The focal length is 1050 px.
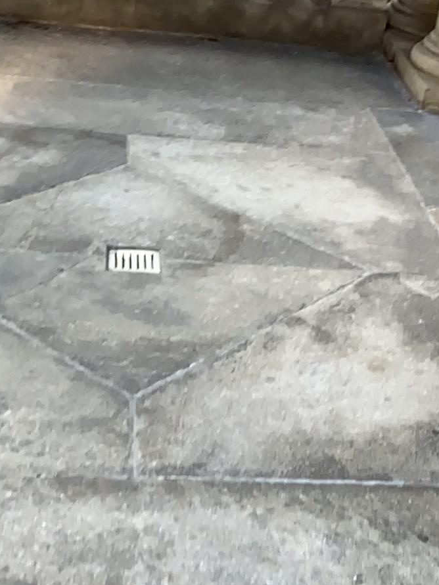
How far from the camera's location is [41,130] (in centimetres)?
378

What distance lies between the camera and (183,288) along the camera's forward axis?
284 cm

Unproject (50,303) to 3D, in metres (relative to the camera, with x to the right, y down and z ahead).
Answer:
(-0.43, 0.03, 2.69)

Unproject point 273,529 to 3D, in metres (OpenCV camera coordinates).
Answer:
(0.10, 0.46, 2.01)

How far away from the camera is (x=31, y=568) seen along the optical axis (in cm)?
185

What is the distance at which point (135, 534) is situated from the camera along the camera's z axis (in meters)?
1.96

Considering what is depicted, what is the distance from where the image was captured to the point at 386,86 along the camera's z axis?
4.68 m

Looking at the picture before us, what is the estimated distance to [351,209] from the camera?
343 centimetres

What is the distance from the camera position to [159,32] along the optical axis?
4984mm

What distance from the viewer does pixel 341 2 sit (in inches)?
195

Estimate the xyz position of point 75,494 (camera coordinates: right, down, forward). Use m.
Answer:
(-0.28, 0.40, 2.05)

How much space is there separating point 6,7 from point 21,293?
256 cm

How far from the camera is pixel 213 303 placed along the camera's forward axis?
2781mm
